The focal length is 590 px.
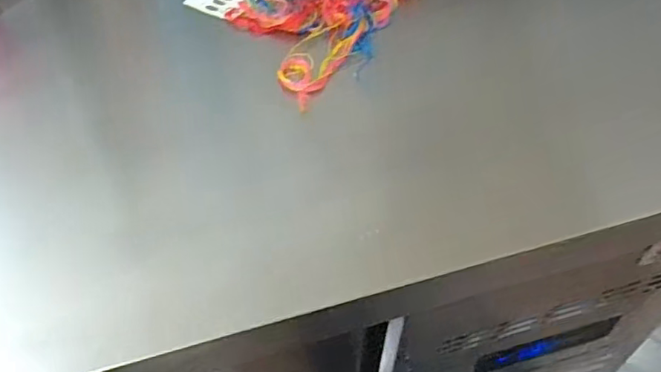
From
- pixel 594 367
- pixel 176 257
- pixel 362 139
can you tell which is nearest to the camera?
pixel 594 367

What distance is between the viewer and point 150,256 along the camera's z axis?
1009 millimetres

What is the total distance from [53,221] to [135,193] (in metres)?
0.137

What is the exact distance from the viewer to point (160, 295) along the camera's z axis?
3.347ft

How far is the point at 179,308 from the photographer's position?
3.378ft

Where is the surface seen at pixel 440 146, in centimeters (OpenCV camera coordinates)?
(15.5, -5.7, 86.1)

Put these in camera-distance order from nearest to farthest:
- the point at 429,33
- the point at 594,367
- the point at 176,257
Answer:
the point at 594,367 < the point at 429,33 < the point at 176,257

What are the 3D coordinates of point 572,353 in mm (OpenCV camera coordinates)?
(251, 175, 648)

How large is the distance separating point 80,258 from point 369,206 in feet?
1.611

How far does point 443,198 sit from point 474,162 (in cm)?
7.4

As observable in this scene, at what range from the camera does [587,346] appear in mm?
646

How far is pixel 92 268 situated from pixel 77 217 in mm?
95

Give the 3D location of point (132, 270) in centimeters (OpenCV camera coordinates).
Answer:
(-34.5, 14.7, 100.3)

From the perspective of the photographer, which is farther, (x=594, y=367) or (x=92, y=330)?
(x=92, y=330)

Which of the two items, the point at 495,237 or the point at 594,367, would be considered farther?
the point at 495,237

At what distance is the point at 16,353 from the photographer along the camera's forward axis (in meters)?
0.926

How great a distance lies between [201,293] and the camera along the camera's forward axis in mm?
1029

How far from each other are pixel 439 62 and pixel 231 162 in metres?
0.378

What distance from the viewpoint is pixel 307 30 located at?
1.719 feet

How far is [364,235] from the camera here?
94.8cm

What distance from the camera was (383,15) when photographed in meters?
0.537

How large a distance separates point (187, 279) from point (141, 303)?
0.298 ft

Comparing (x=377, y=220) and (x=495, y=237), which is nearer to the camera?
(x=495, y=237)
